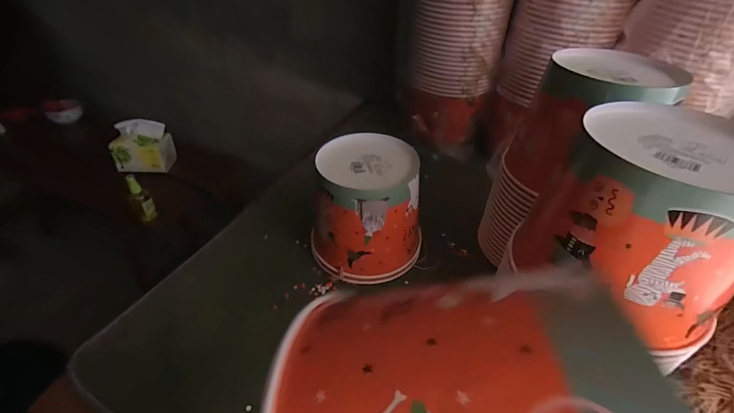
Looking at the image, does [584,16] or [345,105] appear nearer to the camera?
[584,16]

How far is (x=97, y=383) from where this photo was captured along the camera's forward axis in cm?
37.7

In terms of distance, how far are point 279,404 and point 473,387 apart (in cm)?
7.4

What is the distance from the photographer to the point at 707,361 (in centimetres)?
38.6

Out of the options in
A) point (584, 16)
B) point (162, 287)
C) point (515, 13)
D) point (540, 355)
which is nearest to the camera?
point (540, 355)

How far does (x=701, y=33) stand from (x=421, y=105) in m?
0.397

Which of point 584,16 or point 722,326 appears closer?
point 722,326

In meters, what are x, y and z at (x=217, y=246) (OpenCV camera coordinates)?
(-0.218, 0.058, 0.507)

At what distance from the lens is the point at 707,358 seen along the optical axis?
389 mm

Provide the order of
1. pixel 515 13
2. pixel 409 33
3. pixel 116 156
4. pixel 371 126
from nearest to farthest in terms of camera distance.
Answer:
pixel 515 13
pixel 409 33
pixel 371 126
pixel 116 156

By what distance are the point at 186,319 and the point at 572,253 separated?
1.459 feet

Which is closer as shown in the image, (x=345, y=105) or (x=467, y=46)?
(x=467, y=46)

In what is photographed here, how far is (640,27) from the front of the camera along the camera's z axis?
0.459m

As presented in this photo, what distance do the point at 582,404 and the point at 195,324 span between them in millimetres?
465

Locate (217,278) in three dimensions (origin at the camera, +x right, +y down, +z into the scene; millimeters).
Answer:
(-211, 101, 492)

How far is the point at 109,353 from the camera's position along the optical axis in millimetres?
392

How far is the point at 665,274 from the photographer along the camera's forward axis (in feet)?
0.749

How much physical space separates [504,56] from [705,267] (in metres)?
0.489

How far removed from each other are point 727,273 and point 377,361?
0.798ft

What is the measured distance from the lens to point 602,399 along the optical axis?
10.6 centimetres

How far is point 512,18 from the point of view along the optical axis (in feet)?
1.917

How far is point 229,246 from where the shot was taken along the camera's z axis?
51.6cm

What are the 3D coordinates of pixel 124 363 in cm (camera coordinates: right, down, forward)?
(-27.4, 17.8, 39.6)
